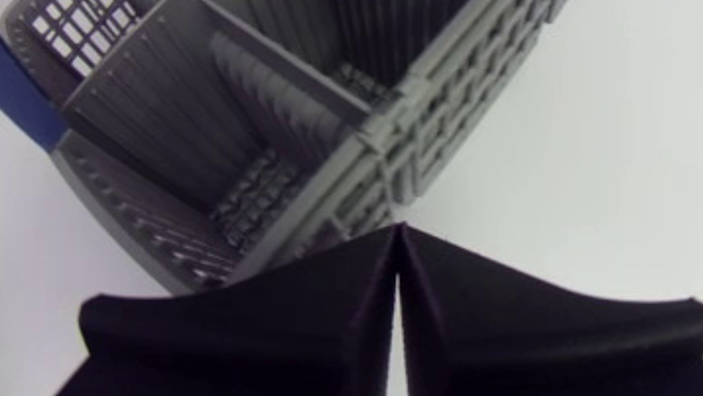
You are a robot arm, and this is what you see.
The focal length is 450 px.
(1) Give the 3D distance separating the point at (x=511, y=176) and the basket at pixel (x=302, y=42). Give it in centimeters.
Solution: 11.5
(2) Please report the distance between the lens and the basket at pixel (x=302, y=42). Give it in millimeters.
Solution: 178
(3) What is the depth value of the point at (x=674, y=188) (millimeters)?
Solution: 190
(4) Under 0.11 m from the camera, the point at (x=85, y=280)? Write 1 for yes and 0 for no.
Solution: 0
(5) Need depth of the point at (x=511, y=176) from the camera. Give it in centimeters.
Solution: 20.6
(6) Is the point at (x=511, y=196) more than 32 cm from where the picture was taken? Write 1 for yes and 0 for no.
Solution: 0
